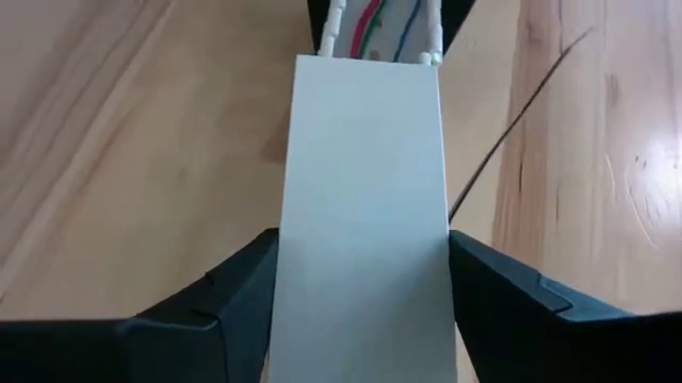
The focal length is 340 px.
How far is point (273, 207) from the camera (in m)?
0.150
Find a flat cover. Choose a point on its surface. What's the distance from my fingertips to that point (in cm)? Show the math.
Where the fingertips would meet: pixel (374, 247), depth ≈ 10.9 cm
Flat cover: pixel (362, 202), depth ≈ 9.3 cm
Forward = object depth − fingertip depth = 9.3 − 10.9 = -1.6 cm
Right of the fingertips ≈ -0.5 cm
Down from the fingertips ≈ -1.5 cm
Total distance = √(forward² + right² + down²) = √((-1.6)² + (-0.5)² + (-1.5)²) = 2.2 cm
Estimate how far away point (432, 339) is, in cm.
8.2
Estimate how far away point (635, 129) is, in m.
0.176
